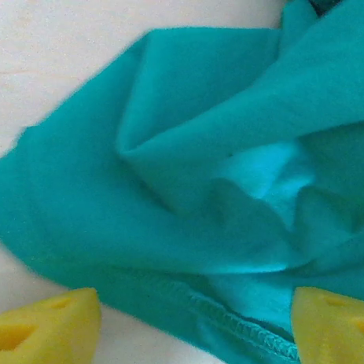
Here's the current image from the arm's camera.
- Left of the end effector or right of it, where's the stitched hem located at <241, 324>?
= right
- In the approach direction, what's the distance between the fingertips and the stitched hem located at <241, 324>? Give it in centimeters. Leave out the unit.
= 0.8
